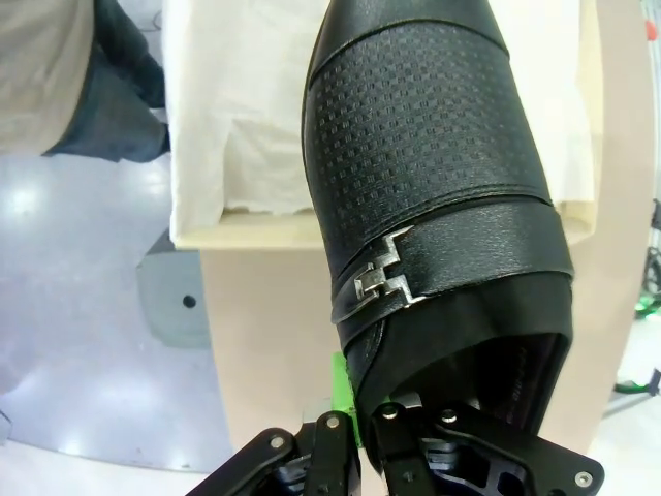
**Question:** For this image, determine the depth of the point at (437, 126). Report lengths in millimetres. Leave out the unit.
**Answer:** 99

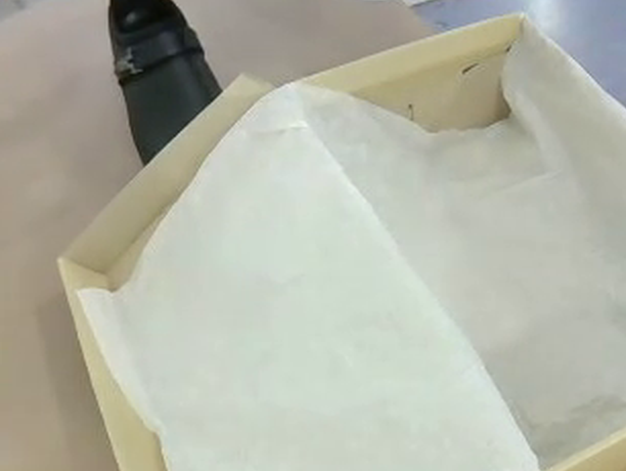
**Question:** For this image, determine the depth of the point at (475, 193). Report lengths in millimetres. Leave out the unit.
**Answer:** 577

